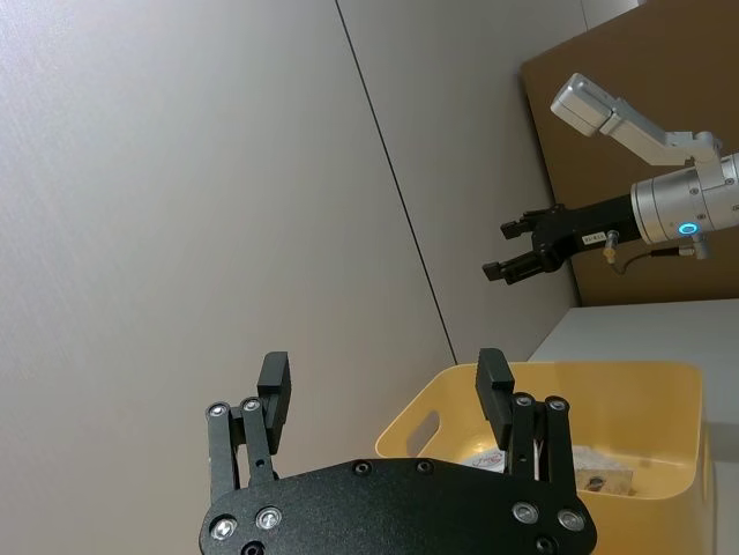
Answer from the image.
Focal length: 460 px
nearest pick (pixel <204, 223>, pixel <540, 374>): pixel <204, 223>
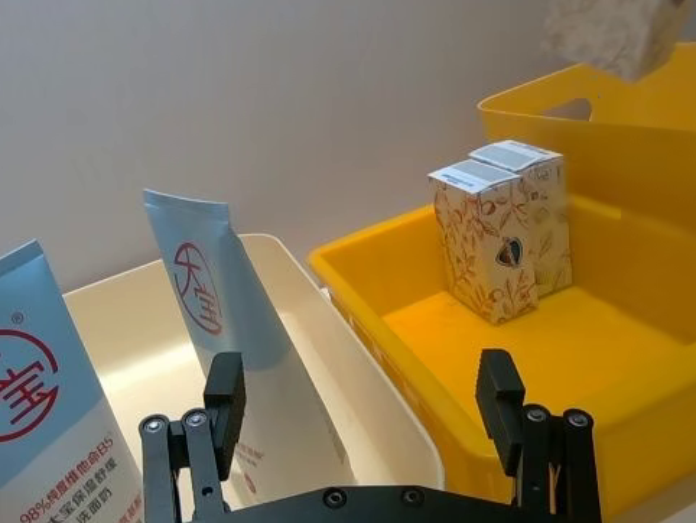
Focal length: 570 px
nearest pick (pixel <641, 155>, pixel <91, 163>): pixel <641, 155>
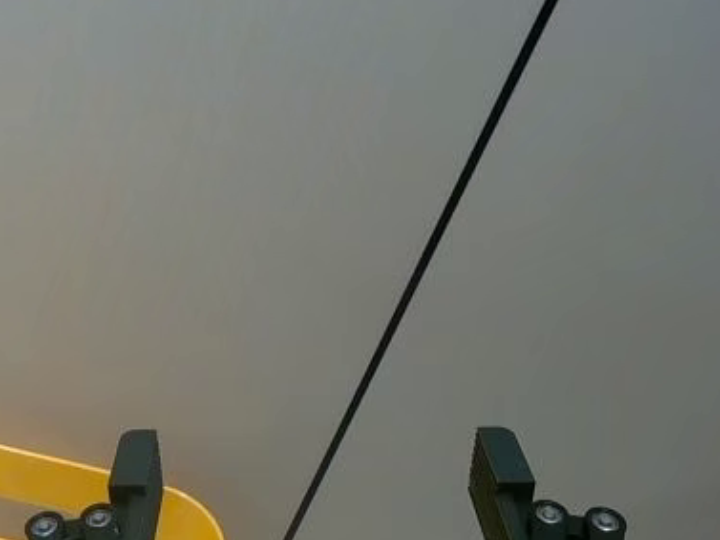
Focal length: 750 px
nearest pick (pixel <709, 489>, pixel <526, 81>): pixel <526, 81>
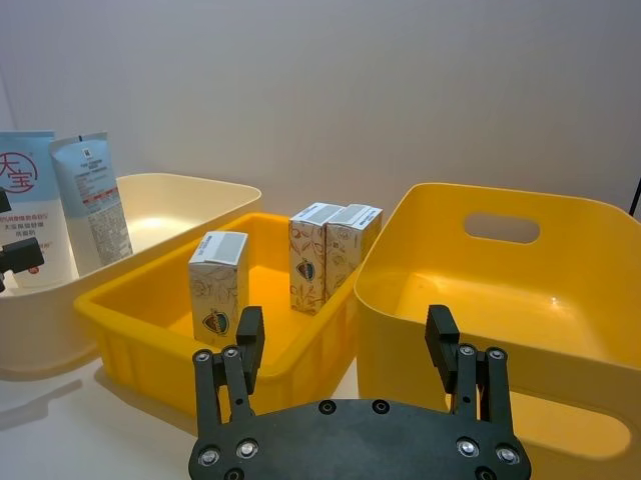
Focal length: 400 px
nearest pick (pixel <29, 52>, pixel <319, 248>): pixel <319, 248>
